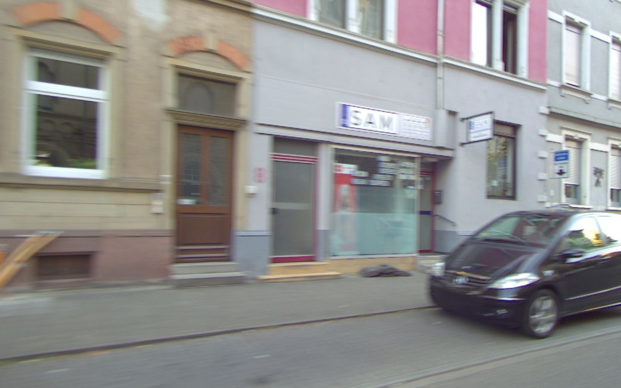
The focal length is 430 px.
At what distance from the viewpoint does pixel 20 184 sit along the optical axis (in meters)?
6.90

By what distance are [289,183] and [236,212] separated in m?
1.36

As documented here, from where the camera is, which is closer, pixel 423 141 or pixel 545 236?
pixel 545 236

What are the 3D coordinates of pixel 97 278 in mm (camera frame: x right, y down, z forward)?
(-3399, 1309, 7232)

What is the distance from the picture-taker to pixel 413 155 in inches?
405

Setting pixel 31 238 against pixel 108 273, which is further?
pixel 108 273

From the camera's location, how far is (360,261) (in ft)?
31.4

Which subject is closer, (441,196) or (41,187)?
(41,187)

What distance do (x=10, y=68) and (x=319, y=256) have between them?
6006 mm

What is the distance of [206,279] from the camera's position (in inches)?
298

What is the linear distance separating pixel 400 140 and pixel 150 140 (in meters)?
5.42

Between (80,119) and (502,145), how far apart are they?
40.0ft

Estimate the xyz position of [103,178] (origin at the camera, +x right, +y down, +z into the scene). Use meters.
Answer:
(-3.34, -0.23, 7.37)

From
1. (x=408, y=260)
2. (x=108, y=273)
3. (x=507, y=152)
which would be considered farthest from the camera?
(x=507, y=152)

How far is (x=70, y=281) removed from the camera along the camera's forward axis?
23.3ft

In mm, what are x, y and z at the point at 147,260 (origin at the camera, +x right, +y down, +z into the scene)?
(-2748, 1082, 7583)

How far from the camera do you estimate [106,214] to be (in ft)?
24.3

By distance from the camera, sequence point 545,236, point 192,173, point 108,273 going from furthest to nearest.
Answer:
point 192,173 → point 108,273 → point 545,236

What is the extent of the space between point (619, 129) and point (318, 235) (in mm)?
12256

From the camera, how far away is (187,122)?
26.5 ft

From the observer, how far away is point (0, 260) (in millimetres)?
6721

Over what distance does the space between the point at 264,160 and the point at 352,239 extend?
2.65 meters

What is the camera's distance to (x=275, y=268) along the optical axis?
28.0ft
